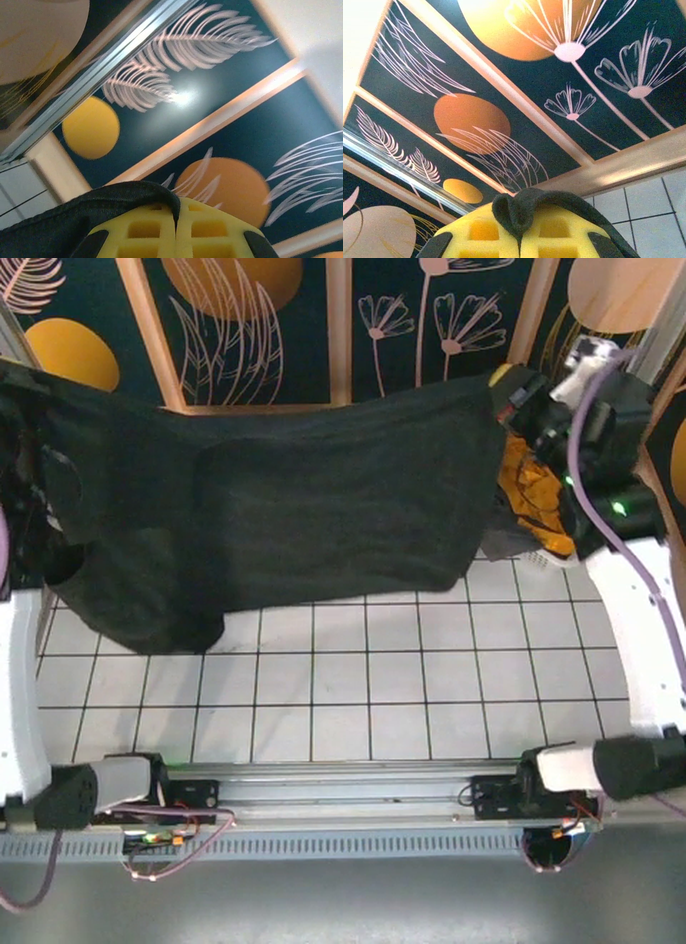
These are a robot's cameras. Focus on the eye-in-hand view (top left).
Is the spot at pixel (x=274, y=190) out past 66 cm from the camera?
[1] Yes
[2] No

2

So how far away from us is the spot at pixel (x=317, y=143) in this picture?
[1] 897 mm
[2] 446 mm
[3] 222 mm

2

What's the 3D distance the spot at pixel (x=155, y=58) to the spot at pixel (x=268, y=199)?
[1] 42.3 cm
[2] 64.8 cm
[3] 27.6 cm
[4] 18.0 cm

1

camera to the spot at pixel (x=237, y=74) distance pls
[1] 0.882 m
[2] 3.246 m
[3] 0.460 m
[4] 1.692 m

3

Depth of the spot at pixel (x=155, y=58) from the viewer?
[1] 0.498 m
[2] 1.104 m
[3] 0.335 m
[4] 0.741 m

1

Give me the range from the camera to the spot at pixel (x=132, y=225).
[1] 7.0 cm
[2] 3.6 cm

1

